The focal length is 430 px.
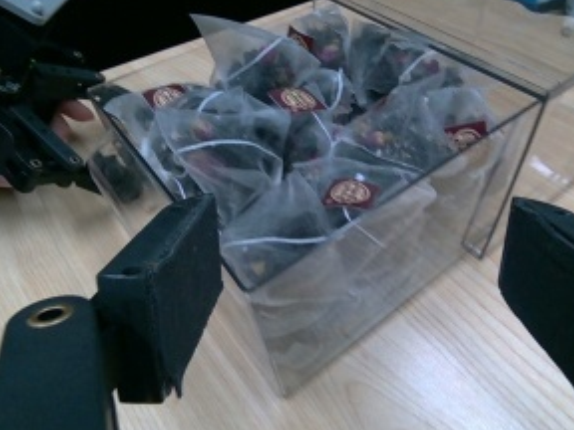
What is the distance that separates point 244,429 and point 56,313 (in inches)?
5.89

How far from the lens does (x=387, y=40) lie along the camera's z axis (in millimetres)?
210

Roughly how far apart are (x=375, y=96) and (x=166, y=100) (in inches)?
4.08

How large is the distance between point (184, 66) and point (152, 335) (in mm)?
390

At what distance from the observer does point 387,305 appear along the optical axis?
0.211m

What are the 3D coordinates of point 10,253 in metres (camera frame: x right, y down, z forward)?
(-0.165, 0.023, 0.274)

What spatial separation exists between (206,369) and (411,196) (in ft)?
0.427

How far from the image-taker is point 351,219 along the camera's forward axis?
155 millimetres

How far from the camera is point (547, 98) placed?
6.52 inches

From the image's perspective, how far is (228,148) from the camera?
6.73 inches

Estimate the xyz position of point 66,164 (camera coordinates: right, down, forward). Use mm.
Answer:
(-123, -29, 253)

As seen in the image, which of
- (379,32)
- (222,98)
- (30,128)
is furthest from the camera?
(30,128)

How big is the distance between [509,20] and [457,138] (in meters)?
0.241

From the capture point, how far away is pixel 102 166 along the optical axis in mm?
264

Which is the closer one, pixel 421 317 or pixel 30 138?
pixel 421 317

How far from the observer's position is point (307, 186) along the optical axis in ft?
0.534

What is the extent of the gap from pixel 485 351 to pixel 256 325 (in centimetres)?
12.7

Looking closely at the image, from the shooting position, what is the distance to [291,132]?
18.5cm

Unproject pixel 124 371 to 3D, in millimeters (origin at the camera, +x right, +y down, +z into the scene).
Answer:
(-26, 25, 72)

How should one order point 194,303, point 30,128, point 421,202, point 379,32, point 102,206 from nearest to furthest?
1. point 194,303
2. point 421,202
3. point 379,32
4. point 30,128
5. point 102,206

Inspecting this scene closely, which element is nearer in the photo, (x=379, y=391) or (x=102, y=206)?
(x=379, y=391)

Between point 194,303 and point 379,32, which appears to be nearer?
point 194,303

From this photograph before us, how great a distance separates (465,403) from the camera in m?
0.192
